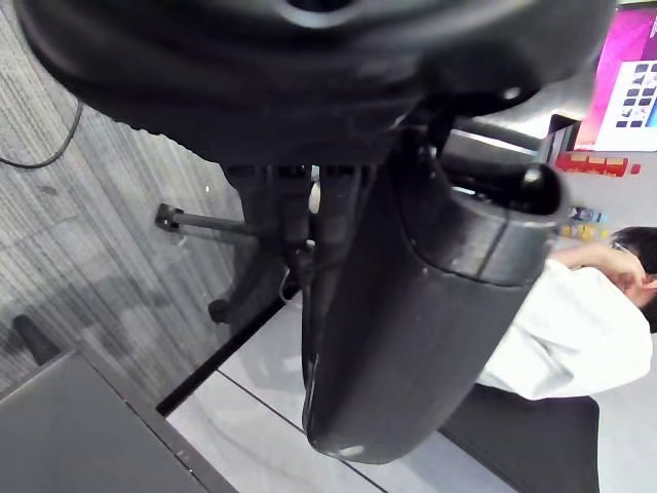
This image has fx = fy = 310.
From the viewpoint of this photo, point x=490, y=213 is 4.4 centimeters away.
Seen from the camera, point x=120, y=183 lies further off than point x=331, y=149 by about 68.1 centimeters.
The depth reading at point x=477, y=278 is 4.8 centimeters.
